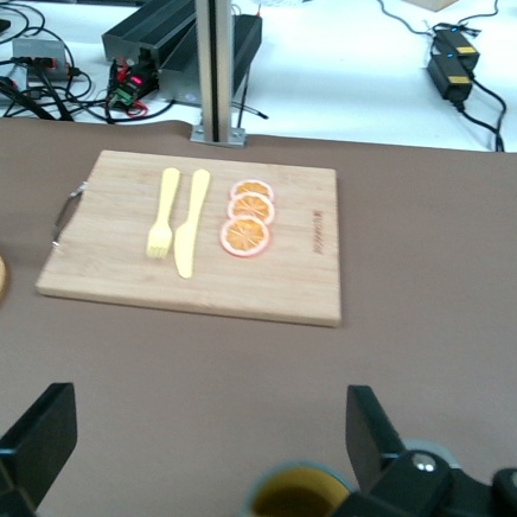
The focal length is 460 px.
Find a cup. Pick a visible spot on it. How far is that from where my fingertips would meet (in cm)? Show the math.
Where the fingertips would meet: at (210, 411), depth ≈ 16.4 cm
Cup: at (298, 487), depth ≈ 30.7 cm
Forward = object depth - fingertip depth = 30.7 - 16.4 = 14.3 cm
Right of the fingertips ≈ 5.0 cm
Down from the fingertips ≈ 10.6 cm
Total distance = √(forward² + right² + down²) = √(14.3² + 5.0² + 10.6²) = 18.5 cm
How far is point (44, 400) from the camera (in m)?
0.135
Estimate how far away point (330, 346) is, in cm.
46.8
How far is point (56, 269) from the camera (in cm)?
51.0
